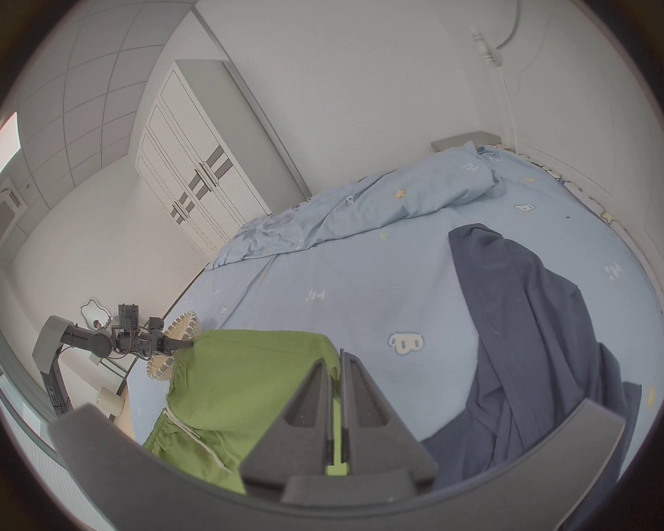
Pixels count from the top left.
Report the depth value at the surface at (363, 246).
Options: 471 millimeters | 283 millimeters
471 millimeters

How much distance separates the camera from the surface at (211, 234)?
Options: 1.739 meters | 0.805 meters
1.739 meters

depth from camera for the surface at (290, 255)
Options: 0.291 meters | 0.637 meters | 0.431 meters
0.637 meters

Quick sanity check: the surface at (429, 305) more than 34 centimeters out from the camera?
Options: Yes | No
No

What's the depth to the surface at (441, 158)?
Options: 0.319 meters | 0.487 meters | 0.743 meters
0.487 meters

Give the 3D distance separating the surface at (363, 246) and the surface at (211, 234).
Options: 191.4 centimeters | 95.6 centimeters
191.4 centimeters

